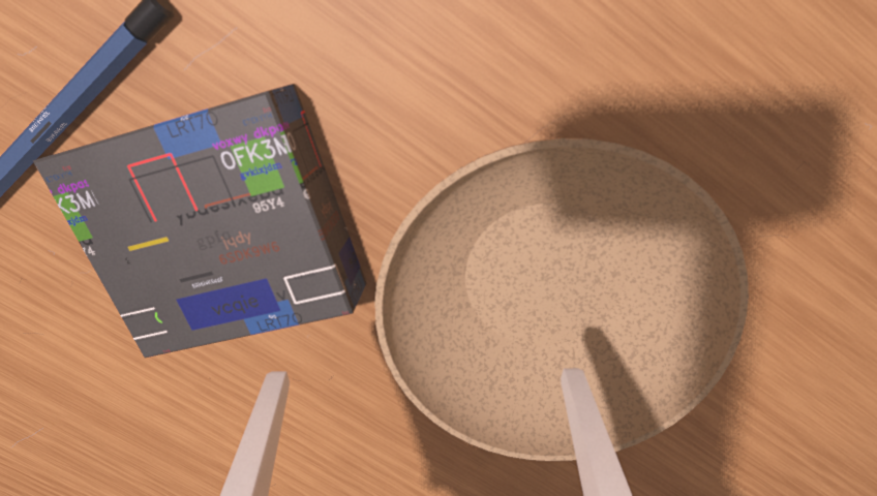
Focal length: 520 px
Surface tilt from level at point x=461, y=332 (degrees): 37
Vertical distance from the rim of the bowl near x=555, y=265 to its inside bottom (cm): 2.6
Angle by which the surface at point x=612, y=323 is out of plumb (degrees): 57
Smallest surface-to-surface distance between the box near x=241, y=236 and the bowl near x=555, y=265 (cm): 1.1
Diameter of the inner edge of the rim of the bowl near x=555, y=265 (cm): 9.5
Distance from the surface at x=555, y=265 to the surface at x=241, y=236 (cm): 9.4
